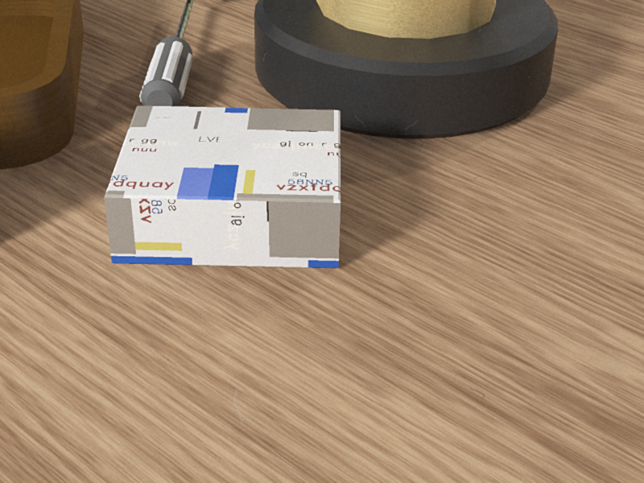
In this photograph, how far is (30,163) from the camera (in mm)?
418

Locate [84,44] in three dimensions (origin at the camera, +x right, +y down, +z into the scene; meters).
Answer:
(-0.119, -0.098, 0.519)

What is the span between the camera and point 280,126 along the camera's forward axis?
0.389 metres

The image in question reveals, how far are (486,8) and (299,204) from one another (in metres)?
0.162

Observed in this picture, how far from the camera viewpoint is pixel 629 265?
36.7 centimetres

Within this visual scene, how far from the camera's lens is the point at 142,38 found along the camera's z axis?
1.730ft

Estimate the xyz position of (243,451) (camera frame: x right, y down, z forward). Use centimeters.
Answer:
(-2.2, 5.8, 28.8)

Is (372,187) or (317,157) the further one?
(372,187)

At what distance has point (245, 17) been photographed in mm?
553

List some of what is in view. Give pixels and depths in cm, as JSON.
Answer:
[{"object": "box", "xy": [227, 188], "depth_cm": 35.1}]

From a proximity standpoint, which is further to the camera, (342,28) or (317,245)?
(342,28)

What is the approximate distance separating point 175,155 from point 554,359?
0.148 m

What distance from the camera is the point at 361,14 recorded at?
0.445 meters

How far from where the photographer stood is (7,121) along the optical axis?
1.327 ft

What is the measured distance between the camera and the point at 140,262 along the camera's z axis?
0.360 metres

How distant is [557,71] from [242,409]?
0.907ft

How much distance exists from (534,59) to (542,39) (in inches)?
0.51

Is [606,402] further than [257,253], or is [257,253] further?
[257,253]
